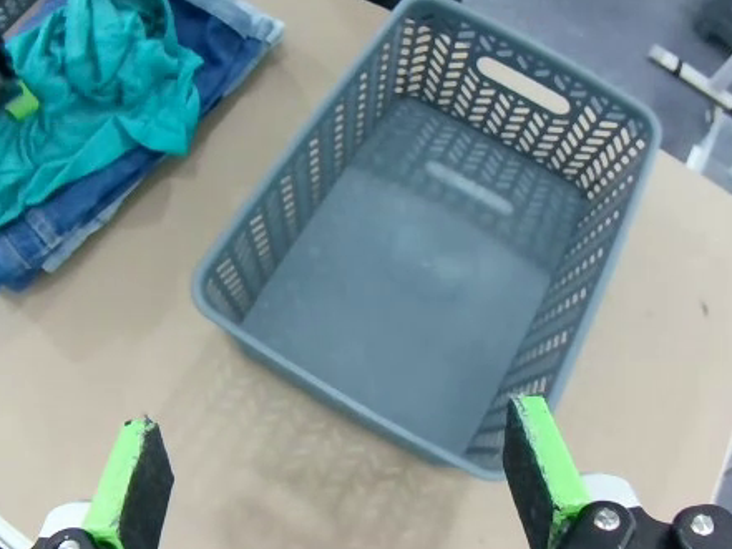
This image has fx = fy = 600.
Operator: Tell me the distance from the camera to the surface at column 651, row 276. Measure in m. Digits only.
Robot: 0.514
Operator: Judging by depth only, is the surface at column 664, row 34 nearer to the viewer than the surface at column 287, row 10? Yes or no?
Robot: no
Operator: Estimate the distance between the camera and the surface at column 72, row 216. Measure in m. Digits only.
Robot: 0.420
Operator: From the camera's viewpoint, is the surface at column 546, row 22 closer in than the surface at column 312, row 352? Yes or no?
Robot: no
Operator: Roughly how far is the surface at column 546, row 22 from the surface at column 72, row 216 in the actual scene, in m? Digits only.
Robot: 1.760
